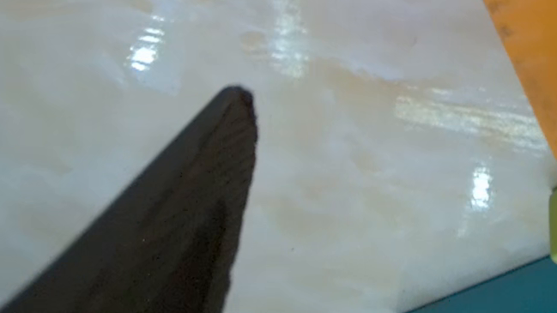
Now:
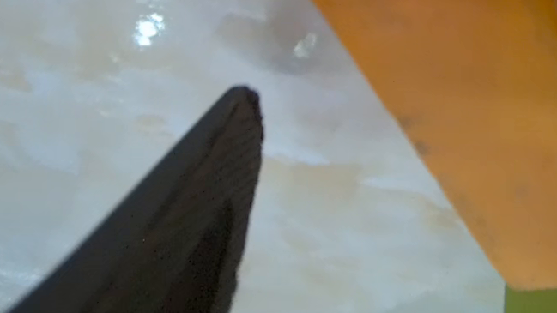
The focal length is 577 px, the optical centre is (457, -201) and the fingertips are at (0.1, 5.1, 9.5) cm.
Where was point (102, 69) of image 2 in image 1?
out of view
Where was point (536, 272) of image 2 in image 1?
out of view
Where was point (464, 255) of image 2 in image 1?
[513, 166]
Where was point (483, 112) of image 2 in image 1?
out of view
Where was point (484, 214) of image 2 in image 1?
[550, 97]
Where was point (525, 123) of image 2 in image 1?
out of view
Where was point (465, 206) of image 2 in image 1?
[535, 89]
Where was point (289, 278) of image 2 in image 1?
[352, 201]
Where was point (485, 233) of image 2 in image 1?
[548, 117]
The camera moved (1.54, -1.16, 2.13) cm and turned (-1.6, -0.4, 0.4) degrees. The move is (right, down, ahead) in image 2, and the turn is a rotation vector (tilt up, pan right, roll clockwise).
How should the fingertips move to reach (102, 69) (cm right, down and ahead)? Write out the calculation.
Same point in image 1: out of view, so can't triangulate
Depth ≈ 11.0 cm
Right of the camera ≈ -6.8 cm
Down from the camera ≈ 4.8 cm
From the fingertips = (right, down, depth) − fingertips = (-6.8, 4.8, 11.0) − (0.1, 5.1, 9.5) = (-6.9, -0.3, 1.5) cm
Between the fingers? no
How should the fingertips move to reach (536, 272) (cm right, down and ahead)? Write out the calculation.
Same point in image 1: out of view, so can't triangulate
Depth ≈ 10.0 cm
Right of the camera ≈ 1.4 cm
Down from the camera ≈ 7.7 cm
From the fingertips = (right, down, depth) − fingertips = (1.4, 7.7, 10.0) − (0.1, 5.1, 9.5) = (1.3, 2.6, 0.5) cm
Between the fingers? no
